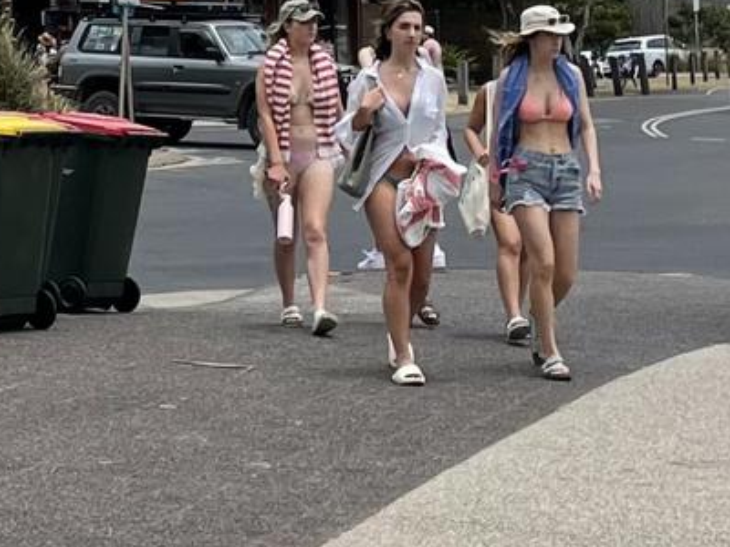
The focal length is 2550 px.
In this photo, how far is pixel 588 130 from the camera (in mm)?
11629

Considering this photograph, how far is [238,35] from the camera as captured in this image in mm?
37688

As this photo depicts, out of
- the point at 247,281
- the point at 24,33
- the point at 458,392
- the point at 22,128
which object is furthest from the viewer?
the point at 24,33

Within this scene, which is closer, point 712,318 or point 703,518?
point 703,518

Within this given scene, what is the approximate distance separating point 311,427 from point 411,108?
2118 mm

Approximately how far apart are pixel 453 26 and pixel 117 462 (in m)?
59.6

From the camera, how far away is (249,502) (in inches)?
340

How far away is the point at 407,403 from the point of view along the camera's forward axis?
10.8 m

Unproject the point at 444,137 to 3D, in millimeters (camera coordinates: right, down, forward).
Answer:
(372, -639, 12023)

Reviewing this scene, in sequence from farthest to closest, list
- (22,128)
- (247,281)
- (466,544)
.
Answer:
1. (247,281)
2. (22,128)
3. (466,544)

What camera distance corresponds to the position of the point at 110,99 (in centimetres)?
3714

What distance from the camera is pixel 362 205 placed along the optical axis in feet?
38.9

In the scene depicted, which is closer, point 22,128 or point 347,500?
point 347,500

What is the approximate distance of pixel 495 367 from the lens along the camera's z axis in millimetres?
12010

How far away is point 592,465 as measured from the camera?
9.22 meters

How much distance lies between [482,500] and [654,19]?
6983 centimetres

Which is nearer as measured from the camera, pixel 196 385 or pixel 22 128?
pixel 196 385

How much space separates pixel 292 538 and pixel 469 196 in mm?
4622

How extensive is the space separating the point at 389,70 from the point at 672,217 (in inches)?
479

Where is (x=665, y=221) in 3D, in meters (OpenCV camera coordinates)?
(2.74, -0.47, 23.26)

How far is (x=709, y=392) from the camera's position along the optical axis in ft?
36.1

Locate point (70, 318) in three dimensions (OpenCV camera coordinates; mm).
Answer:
(-1572, 236, 13987)

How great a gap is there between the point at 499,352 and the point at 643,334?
134cm
